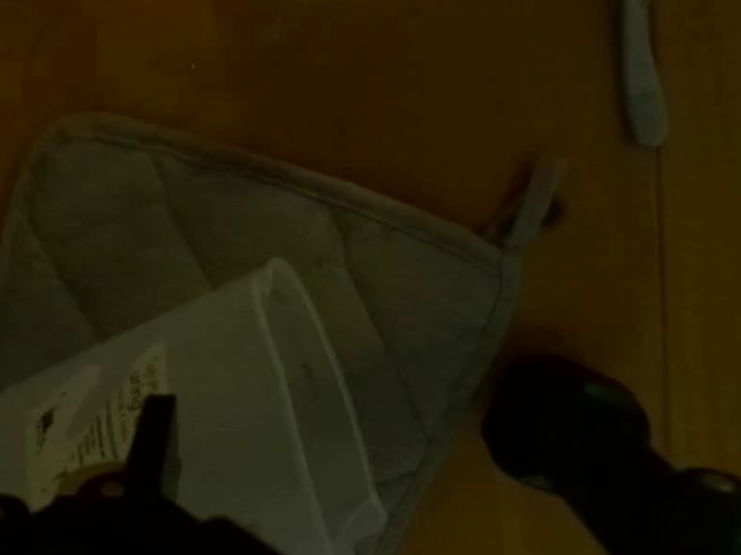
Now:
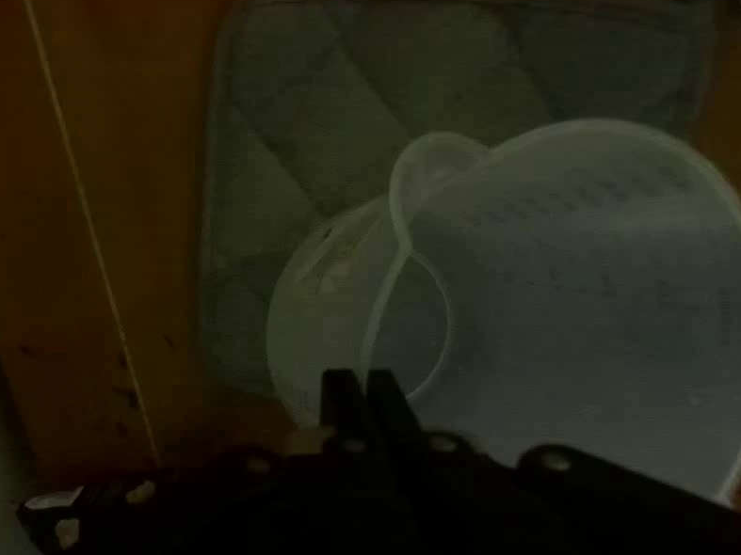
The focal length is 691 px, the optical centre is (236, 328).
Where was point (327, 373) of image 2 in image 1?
moved
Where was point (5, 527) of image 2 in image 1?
out of view
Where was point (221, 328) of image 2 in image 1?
hidden
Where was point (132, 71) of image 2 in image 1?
out of view
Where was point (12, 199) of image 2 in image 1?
out of view
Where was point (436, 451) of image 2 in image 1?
on the gripper
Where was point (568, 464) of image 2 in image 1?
on the gripper
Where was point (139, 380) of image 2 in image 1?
out of view
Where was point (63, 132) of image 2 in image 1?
out of view
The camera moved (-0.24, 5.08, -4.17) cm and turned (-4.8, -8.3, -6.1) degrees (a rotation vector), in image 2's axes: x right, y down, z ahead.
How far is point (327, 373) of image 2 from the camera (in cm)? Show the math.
Match in image 1: it moved, so can't triangulate
Depth: about 16.6 cm
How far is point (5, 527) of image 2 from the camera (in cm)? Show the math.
Match in image 1: out of view, so can't triangulate
Depth: about 46.0 cm
